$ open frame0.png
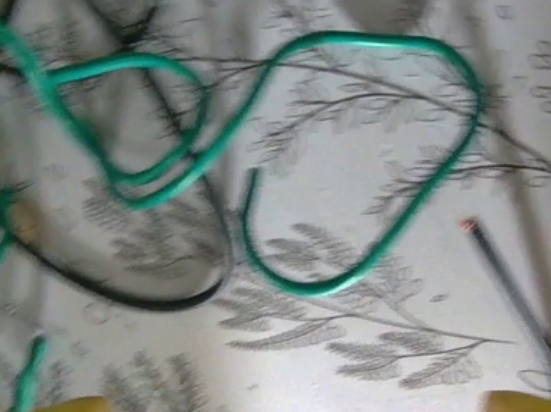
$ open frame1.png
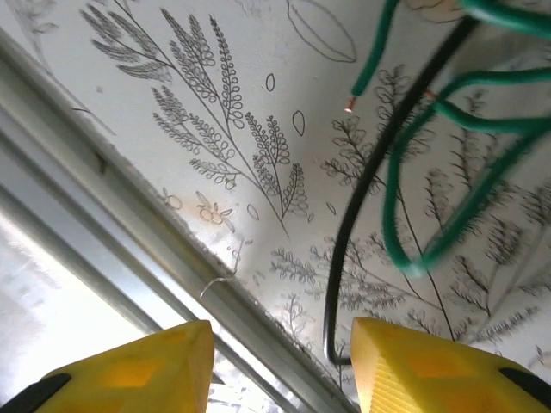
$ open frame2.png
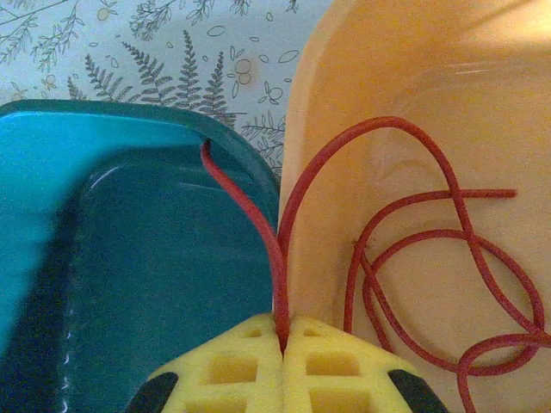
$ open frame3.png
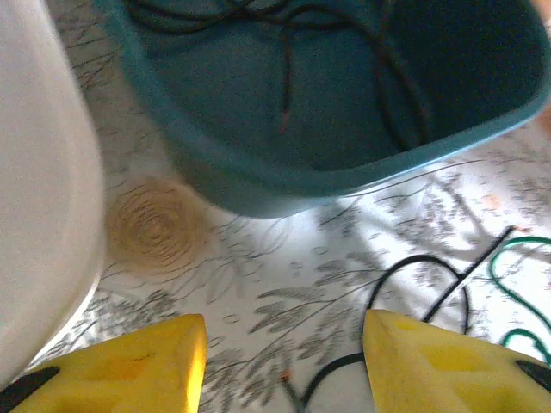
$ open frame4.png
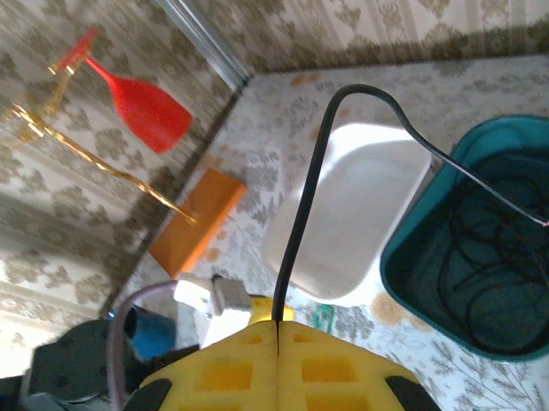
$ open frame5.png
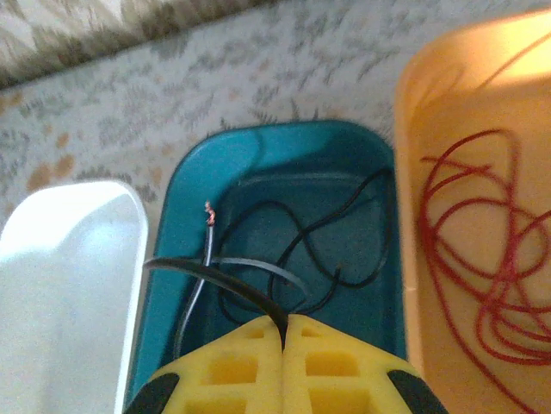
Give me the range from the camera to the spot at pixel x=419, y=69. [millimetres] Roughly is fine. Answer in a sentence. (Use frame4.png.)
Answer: The spot at pixel x=419, y=69 is at a depth of 563 millimeters.
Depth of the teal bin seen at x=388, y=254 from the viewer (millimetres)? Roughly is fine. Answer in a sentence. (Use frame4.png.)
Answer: The teal bin seen at x=388, y=254 lies at roughly 372 millimeters from the camera.
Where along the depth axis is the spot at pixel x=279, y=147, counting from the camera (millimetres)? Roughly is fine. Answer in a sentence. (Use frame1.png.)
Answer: The spot at pixel x=279, y=147 appears at a camera distance of 98 millimeters.
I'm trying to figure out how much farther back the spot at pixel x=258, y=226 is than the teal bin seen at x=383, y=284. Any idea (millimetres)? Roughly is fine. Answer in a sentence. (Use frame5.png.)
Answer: The spot at pixel x=258, y=226 sits deeper in the scene than the teal bin seen at x=383, y=284, by 49 millimeters.
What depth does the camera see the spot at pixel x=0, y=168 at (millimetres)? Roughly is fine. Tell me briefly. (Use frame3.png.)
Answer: The spot at pixel x=0, y=168 sits 119 millimeters from the camera.
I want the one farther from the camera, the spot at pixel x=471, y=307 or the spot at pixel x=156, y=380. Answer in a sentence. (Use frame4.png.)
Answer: Measured from the camera, the farther of the spot at pixel x=471, y=307 and the spot at pixel x=156, y=380 is the spot at pixel x=471, y=307.
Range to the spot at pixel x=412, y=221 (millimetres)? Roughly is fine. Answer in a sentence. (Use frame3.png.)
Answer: The camera depth at the spot at pixel x=412, y=221 is 167 millimeters.
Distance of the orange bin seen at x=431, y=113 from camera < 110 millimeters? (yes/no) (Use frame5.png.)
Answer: No.
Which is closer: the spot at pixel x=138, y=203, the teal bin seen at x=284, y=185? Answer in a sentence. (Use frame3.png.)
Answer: Of the spot at pixel x=138, y=203 and the teal bin seen at x=284, y=185, the one in front from the camera's view is the teal bin seen at x=284, y=185.
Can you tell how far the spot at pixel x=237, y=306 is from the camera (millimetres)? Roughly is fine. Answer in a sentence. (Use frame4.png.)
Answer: The picture puts the spot at pixel x=237, y=306 at a depth of 274 millimeters.
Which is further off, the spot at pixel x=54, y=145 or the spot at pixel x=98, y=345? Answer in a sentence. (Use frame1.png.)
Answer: Comparing the spot at pixel x=98, y=345 and the spot at pixel x=54, y=145, the more distant object is the spot at pixel x=98, y=345.
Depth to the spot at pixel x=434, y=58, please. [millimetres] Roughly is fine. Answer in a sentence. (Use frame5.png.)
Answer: Measured from the camera, the spot at pixel x=434, y=58 is 206 millimeters away.
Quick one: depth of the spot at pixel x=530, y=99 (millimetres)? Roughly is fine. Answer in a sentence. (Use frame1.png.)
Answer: From where the picture was taken, the spot at pixel x=530, y=99 is about 75 millimeters away.
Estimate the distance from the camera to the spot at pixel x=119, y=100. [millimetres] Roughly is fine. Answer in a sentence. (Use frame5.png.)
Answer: Measured from the camera, the spot at pixel x=119, y=100 is 392 millimeters away.
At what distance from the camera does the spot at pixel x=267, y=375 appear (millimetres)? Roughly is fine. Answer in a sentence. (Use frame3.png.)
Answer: The estimated depth of the spot at pixel x=267, y=375 from the camera is 127 millimeters.
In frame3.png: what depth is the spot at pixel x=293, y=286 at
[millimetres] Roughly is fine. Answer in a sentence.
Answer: Seen from the camera, the spot at pixel x=293, y=286 lies at a depth of 140 millimeters.
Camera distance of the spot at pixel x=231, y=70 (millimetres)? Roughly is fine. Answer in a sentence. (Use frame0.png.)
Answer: From the lens, the spot at pixel x=231, y=70 is about 136 millimeters away.
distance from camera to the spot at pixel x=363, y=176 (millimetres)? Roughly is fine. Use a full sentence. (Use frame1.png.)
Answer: The distance from the camera to the spot at pixel x=363, y=176 comes out to 96 millimeters.
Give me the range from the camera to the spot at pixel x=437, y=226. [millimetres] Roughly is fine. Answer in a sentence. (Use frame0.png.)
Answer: The camera is separated from the spot at pixel x=437, y=226 by 133 millimeters.
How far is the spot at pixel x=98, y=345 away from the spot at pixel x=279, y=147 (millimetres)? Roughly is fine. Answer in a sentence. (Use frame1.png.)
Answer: Measured in 3D, the distance from the spot at pixel x=98, y=345 to the spot at pixel x=279, y=147 is 193 millimeters.
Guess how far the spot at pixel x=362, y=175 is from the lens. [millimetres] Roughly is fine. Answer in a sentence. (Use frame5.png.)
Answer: The camera sees the spot at pixel x=362, y=175 at a depth of 255 millimeters.
